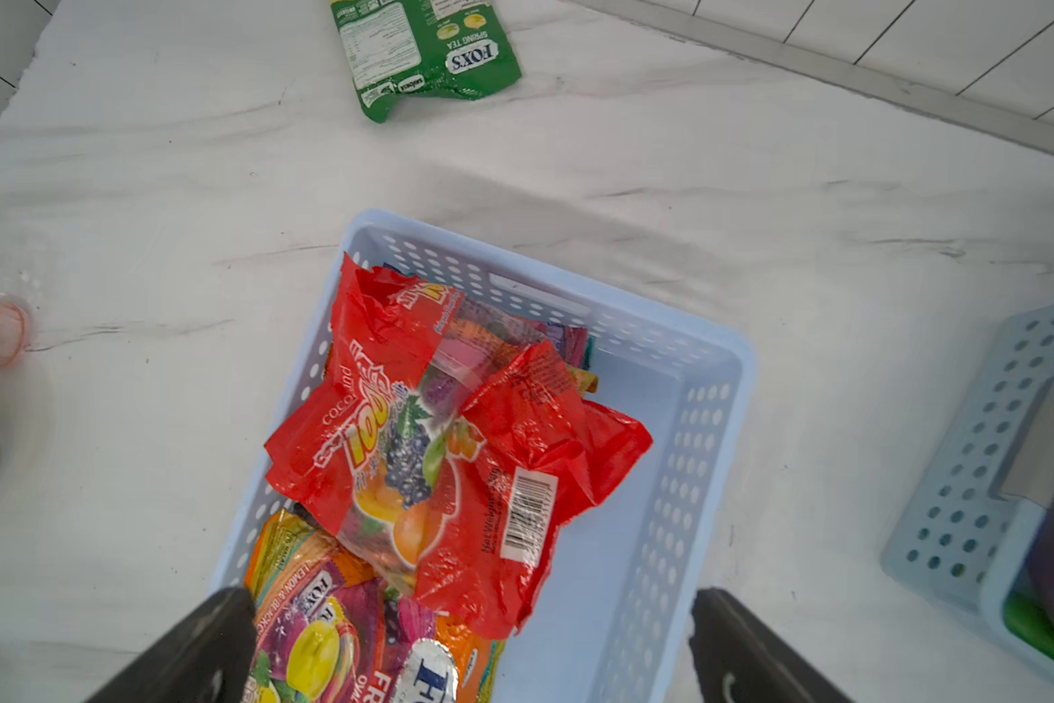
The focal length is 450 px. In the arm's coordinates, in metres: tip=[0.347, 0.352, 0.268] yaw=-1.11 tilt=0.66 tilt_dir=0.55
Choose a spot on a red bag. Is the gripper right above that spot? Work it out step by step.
Red bag: at (430, 496)
Spot straight below the gripper: (494, 514)
Gap right in the picture ≈ -0.031 m
Gap up in the picture ≈ 0.011 m
Picture right, in the arm's axes = (cos(yaw), sin(yaw)) = (cos(-1.11), sin(-1.11)) = (0.445, -0.896)
Picture up, in the arm's axes = (-sin(yaw), cos(yaw)) = (0.896, 0.445)
Move = gap right × picture right + gap up × picture up = -0.031 × (0.445, -0.896) + 0.011 × (0.896, 0.445) = (-0.004, 0.033) m
New position = tip + move = (0.347, 0.352) + (-0.004, 0.033) = (0.343, 0.385) m
Length of the move = √((-0.004)² + 0.033²) = 0.033 m
Lined up (within 0.02 m)? 0.033 ≥ 0.02, so no
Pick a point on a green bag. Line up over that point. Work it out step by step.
Green bag: at (420, 31)
Spot straight below the gripper: (494, 514)
Gap right in the picture ≈ -0.061 m
Gap up in the picture ≈ 0.347 m
Picture right, in the arm's axes = (cos(yaw), sin(yaw)) = (cos(-1.11), sin(-1.11)) = (0.445, -0.896)
Picture up, in the arm's axes = (-sin(yaw), cos(yaw)) = (0.896, 0.445)
Move = gap right × picture right + gap up × picture up = -0.061 × (0.445, -0.896) + 0.347 × (0.896, 0.445) = (0.284, 0.209) m
New position = tip + move = (0.347, 0.352) + (0.284, 0.209) = (0.631, 0.561) m
Length of the move = √(0.284² + 0.209²) = 0.353 m
Lined up before moving (within 0.02 m)? 0.353 ≥ 0.02, so no
